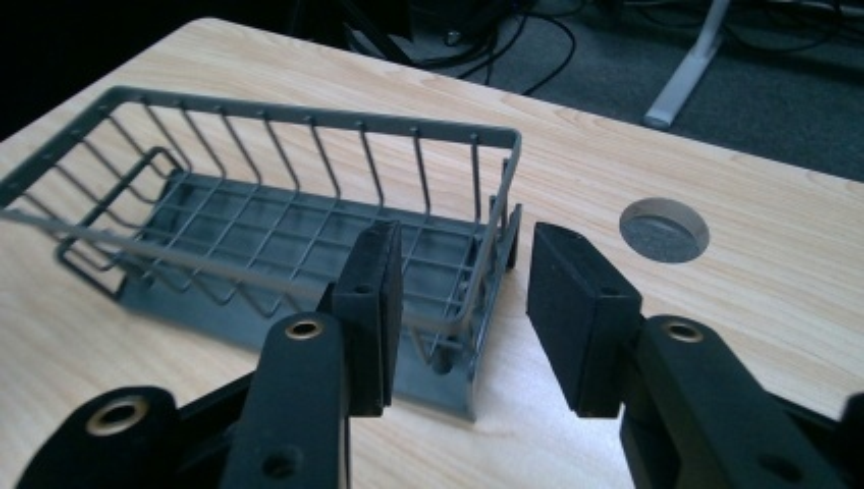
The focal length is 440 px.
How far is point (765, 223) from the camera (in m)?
0.26
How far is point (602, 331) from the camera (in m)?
0.07
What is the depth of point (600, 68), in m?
1.38
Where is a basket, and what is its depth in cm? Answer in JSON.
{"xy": [204, 198], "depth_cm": 27.9}
